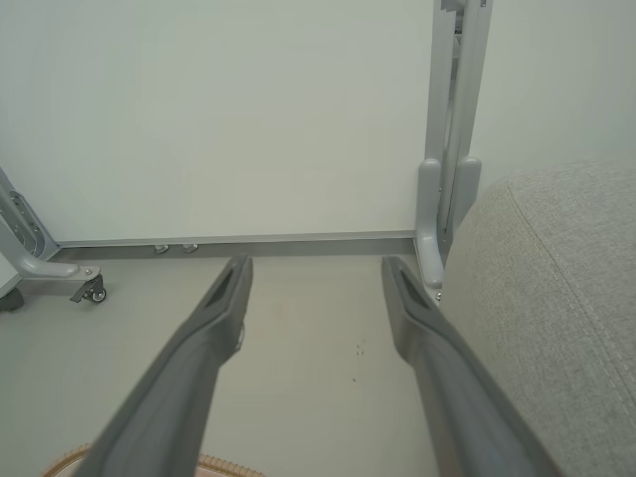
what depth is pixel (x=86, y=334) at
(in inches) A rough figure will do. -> Looking through the camera, pixel (x=86, y=334) is about 26 in away.
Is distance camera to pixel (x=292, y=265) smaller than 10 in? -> Nope.
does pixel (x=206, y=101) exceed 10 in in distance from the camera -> Yep.
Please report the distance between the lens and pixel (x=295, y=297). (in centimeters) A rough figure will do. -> The estimated depth of pixel (x=295, y=297) from the camera is 69 cm.
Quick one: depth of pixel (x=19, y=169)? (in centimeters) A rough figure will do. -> Looking through the camera, pixel (x=19, y=169) is about 72 cm away.
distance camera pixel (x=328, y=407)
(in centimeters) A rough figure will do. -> From where the picture was taken, pixel (x=328, y=407) is about 50 cm away.
